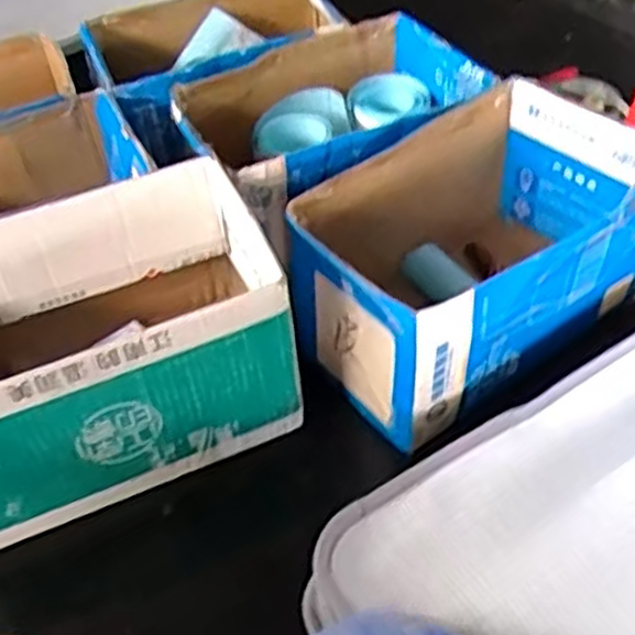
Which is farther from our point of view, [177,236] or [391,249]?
[391,249]

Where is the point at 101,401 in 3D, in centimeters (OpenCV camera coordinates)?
(-14.8, 5.7, 54.4)

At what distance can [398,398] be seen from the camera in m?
0.606

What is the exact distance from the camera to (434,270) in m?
0.787

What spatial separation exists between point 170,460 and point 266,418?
0.083 metres

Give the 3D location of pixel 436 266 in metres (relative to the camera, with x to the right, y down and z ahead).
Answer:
(0.116, -0.050, 0.784)

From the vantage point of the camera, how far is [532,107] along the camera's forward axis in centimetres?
72.5

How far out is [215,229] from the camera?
683mm

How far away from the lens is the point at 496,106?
72.4 cm

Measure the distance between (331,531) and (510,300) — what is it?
206 millimetres

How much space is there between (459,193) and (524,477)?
0.972ft

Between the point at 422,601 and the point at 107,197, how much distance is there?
1.273 feet

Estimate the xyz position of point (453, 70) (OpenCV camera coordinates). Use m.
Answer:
(0.131, -0.237, 0.772)

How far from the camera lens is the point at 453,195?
752mm

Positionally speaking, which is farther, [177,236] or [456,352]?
[177,236]

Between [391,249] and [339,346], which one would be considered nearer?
[339,346]

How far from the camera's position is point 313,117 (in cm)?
81.6

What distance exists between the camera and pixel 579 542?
538 millimetres

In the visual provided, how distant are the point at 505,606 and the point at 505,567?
0.085 ft

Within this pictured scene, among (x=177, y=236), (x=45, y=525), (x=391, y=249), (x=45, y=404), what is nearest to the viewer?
(x=45, y=404)

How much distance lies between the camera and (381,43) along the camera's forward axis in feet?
2.771

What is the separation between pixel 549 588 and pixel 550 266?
21.9 centimetres

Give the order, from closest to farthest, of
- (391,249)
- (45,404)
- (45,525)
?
(45,404), (45,525), (391,249)
